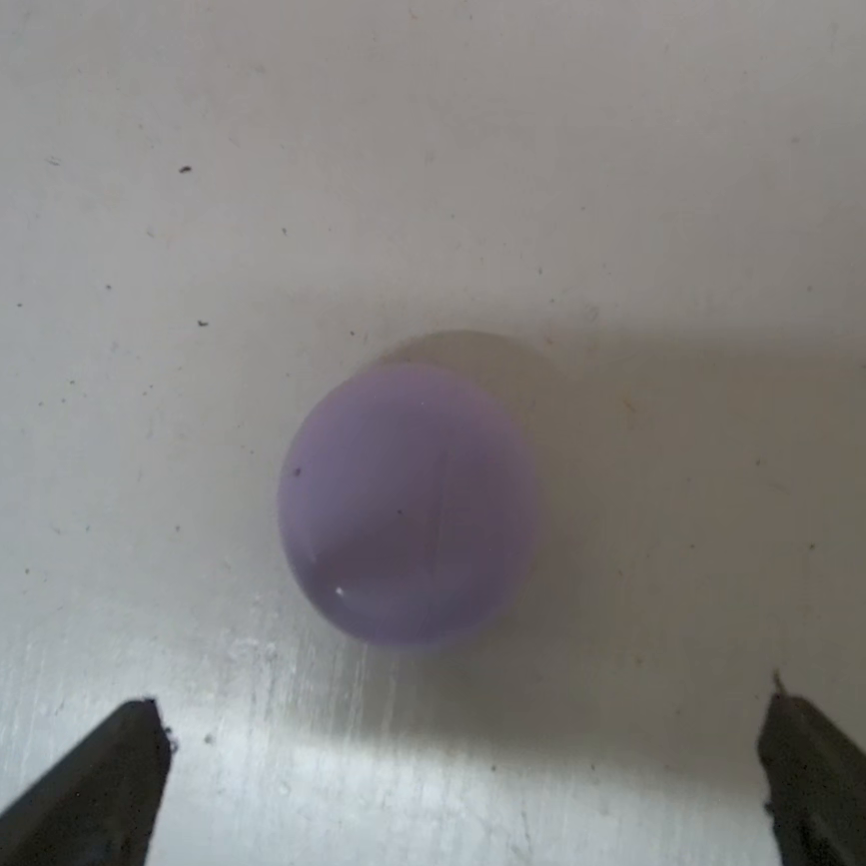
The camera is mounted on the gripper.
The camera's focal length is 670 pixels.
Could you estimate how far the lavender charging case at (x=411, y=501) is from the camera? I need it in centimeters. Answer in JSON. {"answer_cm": 13.9}
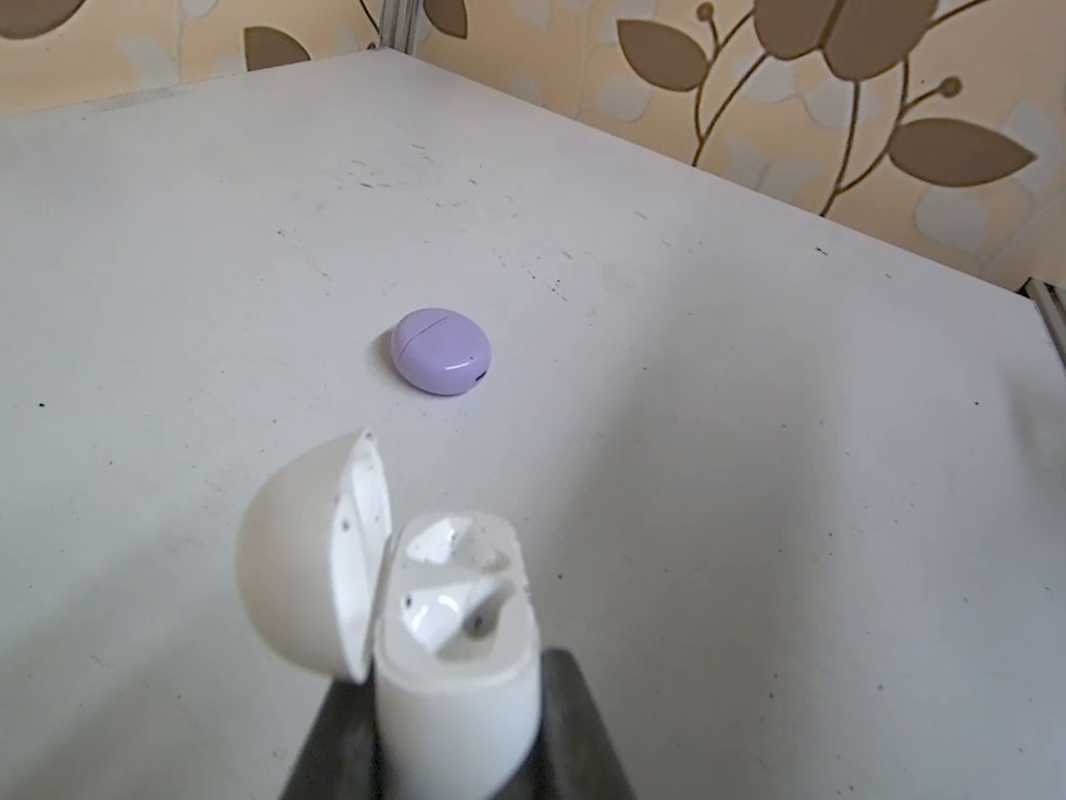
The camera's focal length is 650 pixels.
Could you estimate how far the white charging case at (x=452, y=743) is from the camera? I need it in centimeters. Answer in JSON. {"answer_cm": 7.2}
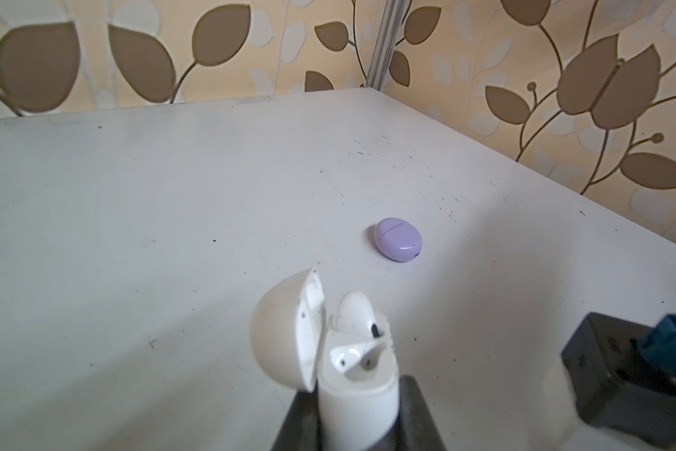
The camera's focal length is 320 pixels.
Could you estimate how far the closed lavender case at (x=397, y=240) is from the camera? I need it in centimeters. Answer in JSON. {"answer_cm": 30.8}
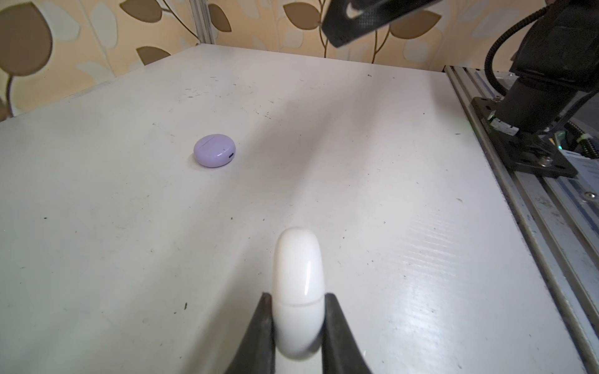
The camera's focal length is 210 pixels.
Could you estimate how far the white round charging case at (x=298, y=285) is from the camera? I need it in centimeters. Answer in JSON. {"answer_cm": 7.7}
